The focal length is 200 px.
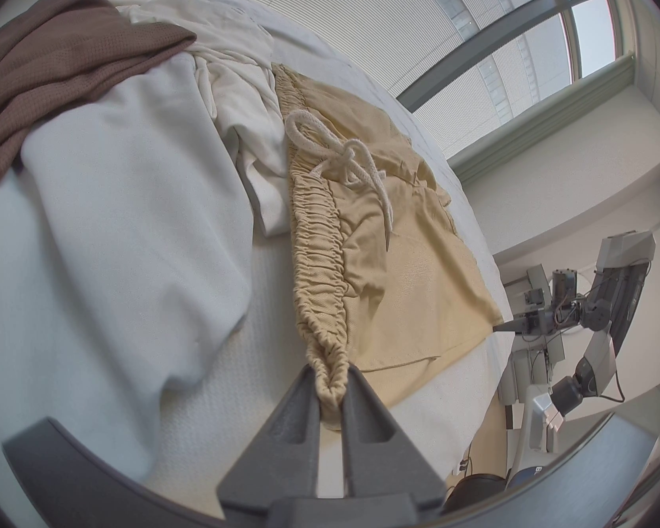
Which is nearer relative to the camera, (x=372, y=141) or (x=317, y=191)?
(x=317, y=191)

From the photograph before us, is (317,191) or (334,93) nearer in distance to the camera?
(317,191)

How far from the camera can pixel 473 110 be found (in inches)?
44.21

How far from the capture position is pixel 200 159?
0.294 feet

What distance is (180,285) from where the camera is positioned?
2.40 inches

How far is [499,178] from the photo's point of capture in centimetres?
149.8

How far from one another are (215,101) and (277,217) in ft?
0.276

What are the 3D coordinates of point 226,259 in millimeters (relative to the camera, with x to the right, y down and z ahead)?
(-48, -2, 89)

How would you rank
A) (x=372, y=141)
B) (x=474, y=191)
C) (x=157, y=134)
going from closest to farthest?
(x=157, y=134) < (x=372, y=141) < (x=474, y=191)

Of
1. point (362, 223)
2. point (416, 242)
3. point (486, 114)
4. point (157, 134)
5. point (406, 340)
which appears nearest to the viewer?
point (157, 134)

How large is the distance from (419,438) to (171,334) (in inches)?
8.61

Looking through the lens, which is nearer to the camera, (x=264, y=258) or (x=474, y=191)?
(x=264, y=258)

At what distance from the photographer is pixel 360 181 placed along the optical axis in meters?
0.144

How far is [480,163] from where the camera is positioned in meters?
1.499

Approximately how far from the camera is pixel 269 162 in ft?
0.400

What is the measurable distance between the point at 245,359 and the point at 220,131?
12.7cm

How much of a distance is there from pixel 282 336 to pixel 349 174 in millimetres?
120

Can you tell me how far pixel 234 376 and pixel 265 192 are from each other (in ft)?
0.342

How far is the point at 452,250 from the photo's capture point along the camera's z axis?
1.031ft

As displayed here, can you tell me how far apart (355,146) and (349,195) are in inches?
1.51

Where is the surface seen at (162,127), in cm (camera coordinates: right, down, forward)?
(-9.0, -7.3, 7.7)

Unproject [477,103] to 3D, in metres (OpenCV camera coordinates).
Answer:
(1.110, -1.187, 1.059)

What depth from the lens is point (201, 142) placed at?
89 mm
